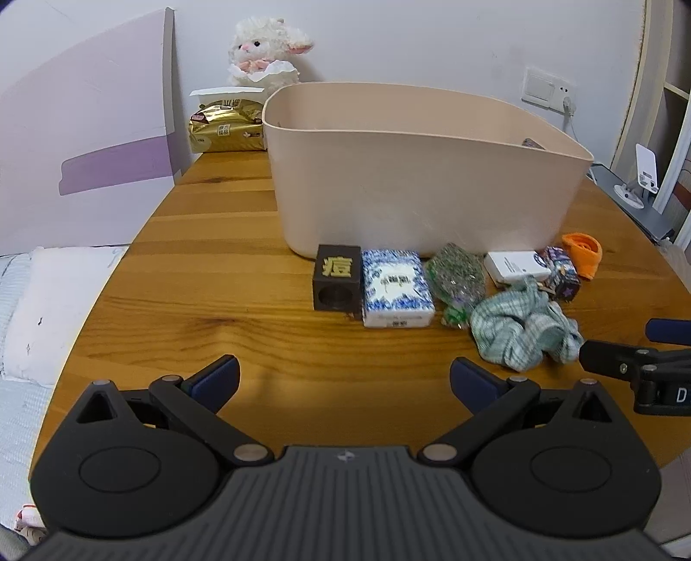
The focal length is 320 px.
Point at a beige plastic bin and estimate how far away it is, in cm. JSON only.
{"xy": [389, 166], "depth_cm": 20.6}
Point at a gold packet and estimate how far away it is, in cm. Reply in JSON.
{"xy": [229, 125], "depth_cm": 43.7}
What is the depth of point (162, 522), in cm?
3.6
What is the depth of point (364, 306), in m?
0.22
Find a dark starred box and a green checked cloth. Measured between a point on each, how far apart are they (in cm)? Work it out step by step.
Dark starred box: pixel (337, 279), depth ≈ 21.7 cm
Green checked cloth: pixel (514, 326), depth ≈ 19.4 cm
Gap across the image ≈ 12.3 cm
Depth gap = 21.7 − 19.4 = 2.3 cm
Straight-line distance = √(gap across the image² + depth gap²) = √(12.3² + 2.3²) = 12.5 cm
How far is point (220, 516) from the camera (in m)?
0.04
